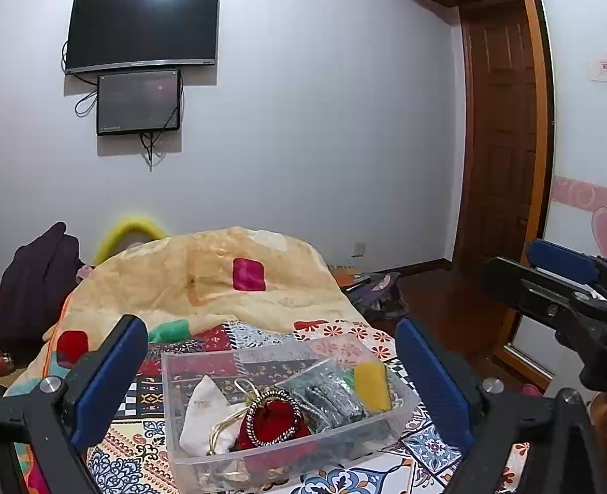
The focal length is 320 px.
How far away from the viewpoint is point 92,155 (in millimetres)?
1205

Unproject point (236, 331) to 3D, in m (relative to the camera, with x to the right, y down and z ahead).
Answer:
(-0.121, 0.158, 0.569)

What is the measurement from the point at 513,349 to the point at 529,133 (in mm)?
1240

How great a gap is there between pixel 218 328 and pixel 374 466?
0.39 meters

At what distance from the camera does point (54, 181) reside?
115.0cm

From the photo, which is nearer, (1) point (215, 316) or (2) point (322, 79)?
(1) point (215, 316)

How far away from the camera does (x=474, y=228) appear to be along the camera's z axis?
6.723 feet

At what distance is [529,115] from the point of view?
4.752ft

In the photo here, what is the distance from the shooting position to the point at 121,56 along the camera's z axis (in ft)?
3.45

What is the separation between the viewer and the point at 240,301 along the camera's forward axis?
70.2 cm

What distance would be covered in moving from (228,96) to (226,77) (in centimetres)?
9.7

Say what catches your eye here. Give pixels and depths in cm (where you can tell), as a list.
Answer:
- wooden wardrobe (500, 143): 171.8 cm
- clear plastic box (189, 460)
- grey shiny bag (332, 395): 30.0 cm
- yellow sponge (371, 380): 32.9 cm
- yellow patchwork quilt (215, 278): 75.1 cm
- dark garment (34, 278): 60.3 cm

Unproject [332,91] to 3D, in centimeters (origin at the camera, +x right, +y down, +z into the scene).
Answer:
(17.5, -84.3, 159.1)

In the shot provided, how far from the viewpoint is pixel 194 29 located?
1.15 metres

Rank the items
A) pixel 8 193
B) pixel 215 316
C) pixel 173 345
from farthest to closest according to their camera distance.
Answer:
pixel 8 193 → pixel 215 316 → pixel 173 345

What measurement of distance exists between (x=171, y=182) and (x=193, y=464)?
140.9 cm

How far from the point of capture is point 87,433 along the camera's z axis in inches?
2.31

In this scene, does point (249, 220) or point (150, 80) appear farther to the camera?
point (249, 220)
